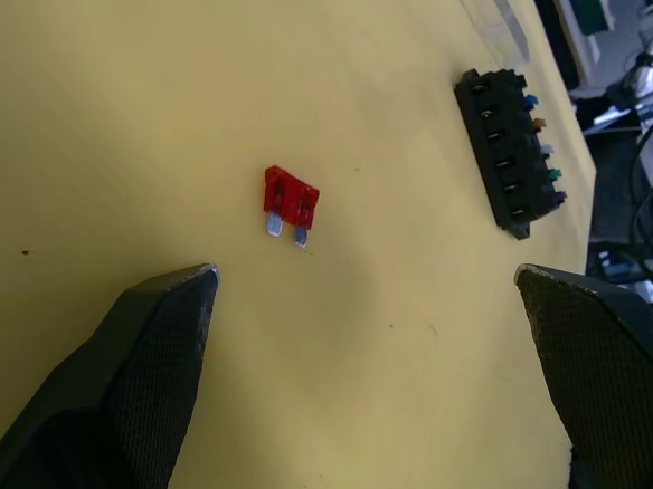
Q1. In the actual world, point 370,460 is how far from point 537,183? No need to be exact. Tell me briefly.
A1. roughly 19cm

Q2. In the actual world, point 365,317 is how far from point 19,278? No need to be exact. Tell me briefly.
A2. roughly 9cm

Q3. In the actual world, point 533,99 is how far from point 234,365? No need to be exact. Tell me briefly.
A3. roughly 25cm

